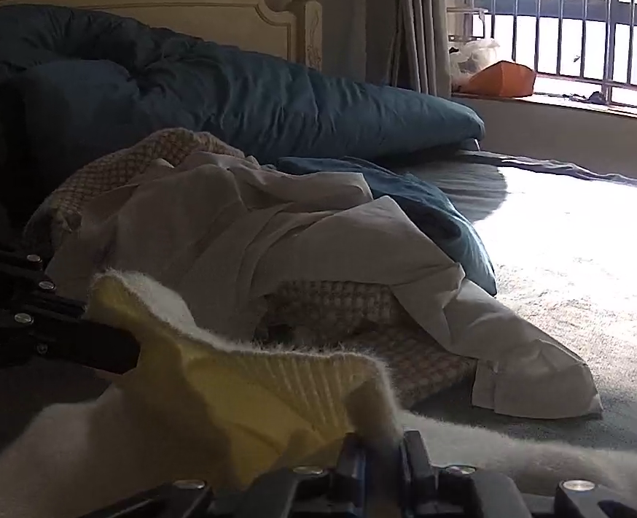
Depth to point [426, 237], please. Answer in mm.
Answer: 527
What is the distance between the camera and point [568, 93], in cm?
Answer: 247.0
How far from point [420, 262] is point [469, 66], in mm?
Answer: 2136
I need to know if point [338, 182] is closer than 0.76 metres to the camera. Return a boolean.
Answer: True
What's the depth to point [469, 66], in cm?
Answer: 235.8
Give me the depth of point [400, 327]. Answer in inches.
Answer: 20.1
